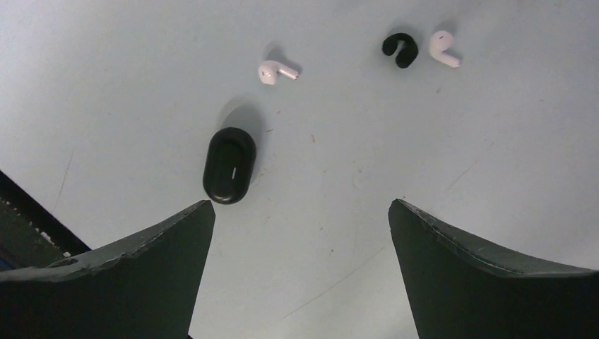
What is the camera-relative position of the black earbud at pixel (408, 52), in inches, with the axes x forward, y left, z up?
(8.9, -3.1, 3.5)

